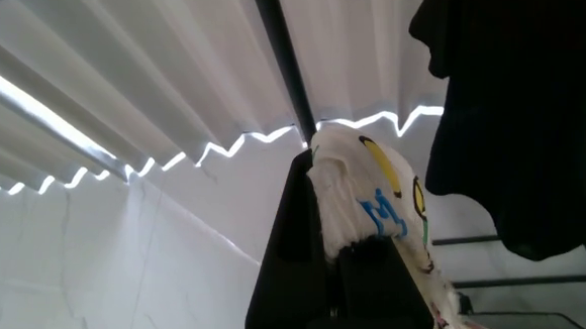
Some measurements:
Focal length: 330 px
Q1. How far does the camera sit from pixel (180,20)?
A1. 37.5in.

Q2. Please compare pixel (361,9) and pixel (431,131) and say which is nearer to the camera.
A2. Pixel (361,9).

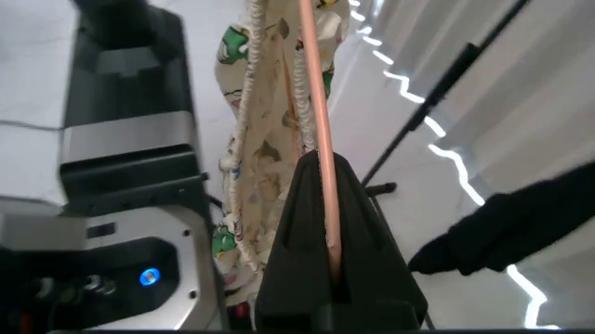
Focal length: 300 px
Q3. How far does the camera sit from pixel (43,186)?
A3. 39.0in.

Q4. Please compare pixel (145,149) and pixel (479,86) and say which is nearer to the camera.
A4. Pixel (145,149).

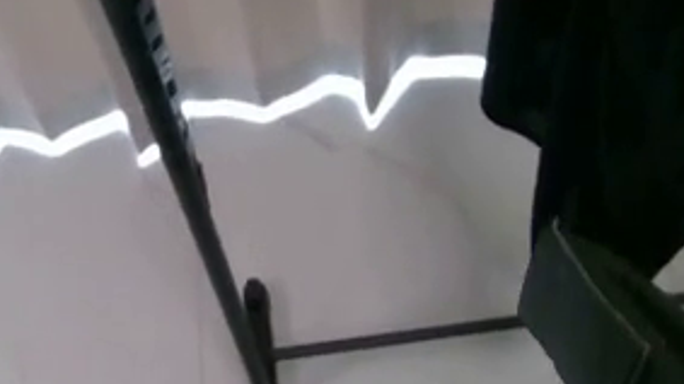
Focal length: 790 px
Q5. How far does the camera sit from pixel (385,329)?
A5. 47.1in.

Q6. Please compare pixel (431,245) and pixel (617,76) and say which is nearer to the camera.
A6. Pixel (617,76).

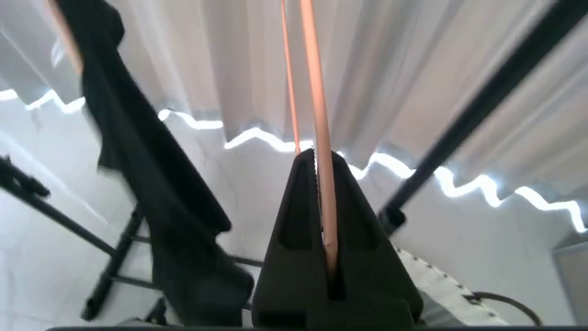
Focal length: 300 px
Q7. How far does the camera sit from pixel (536,242)?
A7. 47.2in.

Q8. Please compare pixel (171,79) and pixel (18,101) and say which is nearer to the camera.
A8. Pixel (171,79).

